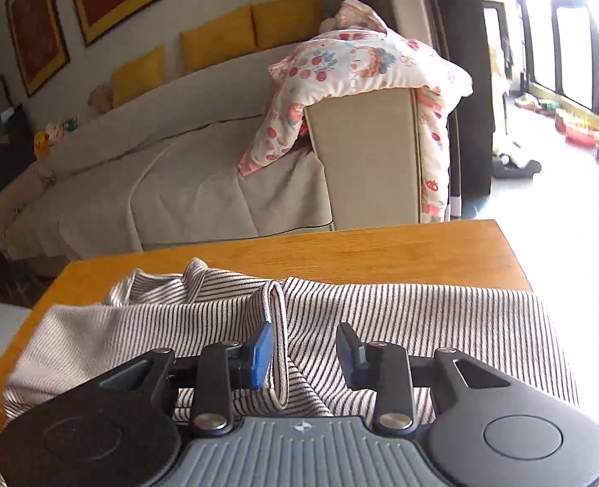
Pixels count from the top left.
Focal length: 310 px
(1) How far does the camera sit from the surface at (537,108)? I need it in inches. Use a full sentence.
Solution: The camera is separated from the surface at (537,108) by 85in.
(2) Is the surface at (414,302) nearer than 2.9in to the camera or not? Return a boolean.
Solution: false
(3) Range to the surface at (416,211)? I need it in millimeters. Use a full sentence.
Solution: In camera coordinates, the surface at (416,211) has a depth of 747mm.
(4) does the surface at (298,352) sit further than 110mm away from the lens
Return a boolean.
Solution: true
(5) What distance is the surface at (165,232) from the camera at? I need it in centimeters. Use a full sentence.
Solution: The surface at (165,232) sits 93cm from the camera.
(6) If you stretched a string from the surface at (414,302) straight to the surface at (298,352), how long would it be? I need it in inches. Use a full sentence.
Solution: Taking depth into account, the surface at (414,302) and the surface at (298,352) are 3in apart.
